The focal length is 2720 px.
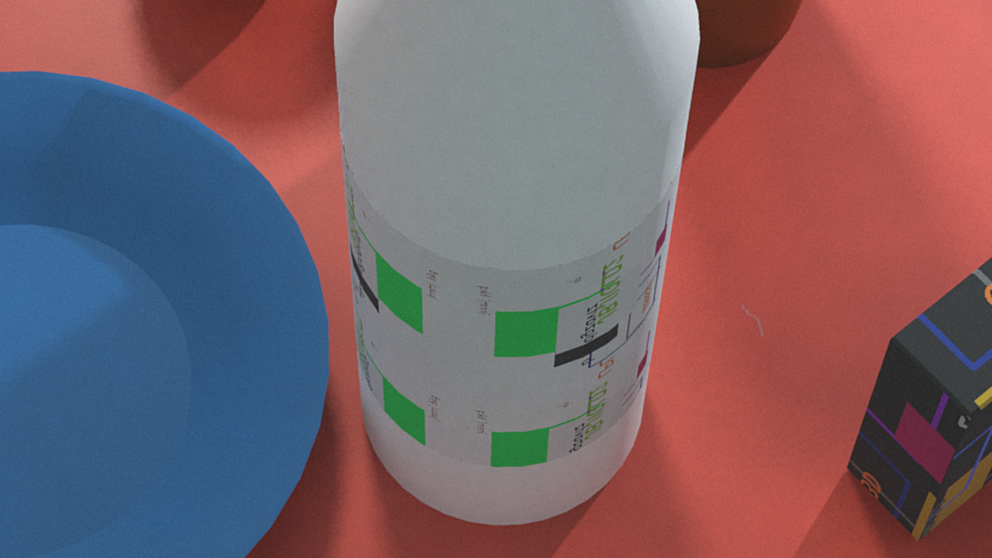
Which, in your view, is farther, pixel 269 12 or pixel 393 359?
pixel 269 12

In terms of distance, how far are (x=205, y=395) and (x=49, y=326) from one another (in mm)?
48

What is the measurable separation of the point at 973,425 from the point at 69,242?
0.833ft

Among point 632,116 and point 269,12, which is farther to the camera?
point 269,12

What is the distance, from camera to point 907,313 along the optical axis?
2.439 feet

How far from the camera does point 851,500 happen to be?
719 mm

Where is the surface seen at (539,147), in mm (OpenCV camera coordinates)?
(9, -26, 541)

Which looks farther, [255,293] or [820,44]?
[820,44]

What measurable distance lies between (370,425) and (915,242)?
6.37 inches

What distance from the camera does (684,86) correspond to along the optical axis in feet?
1.827

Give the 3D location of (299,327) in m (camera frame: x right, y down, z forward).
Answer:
(-0.052, 0.013, 0.716)

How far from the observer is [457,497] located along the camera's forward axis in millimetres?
702

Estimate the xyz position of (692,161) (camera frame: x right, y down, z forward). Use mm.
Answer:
(55, -33, 763)

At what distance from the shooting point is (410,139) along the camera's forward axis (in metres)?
0.548

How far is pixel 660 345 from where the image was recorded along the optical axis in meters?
0.738

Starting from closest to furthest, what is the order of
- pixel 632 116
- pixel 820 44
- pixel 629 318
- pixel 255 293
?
pixel 632 116, pixel 629 318, pixel 255 293, pixel 820 44

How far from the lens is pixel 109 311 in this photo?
28.96 inches

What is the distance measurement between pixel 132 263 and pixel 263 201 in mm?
42

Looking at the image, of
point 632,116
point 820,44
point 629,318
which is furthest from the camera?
point 820,44

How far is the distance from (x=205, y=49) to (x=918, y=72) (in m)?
0.204

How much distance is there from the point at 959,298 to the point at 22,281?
255 mm

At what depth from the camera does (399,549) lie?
0.711m

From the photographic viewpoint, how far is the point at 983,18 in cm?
78.6
